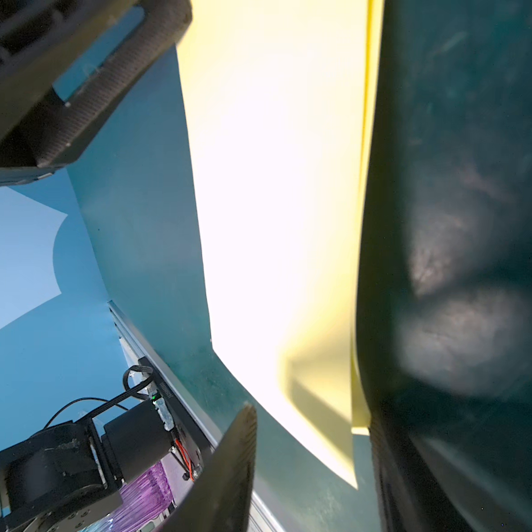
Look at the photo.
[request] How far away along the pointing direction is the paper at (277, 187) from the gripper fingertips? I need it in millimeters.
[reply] 30
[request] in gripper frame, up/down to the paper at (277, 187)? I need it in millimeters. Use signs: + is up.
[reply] 62
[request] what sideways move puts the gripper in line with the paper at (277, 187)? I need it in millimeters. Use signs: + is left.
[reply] 9
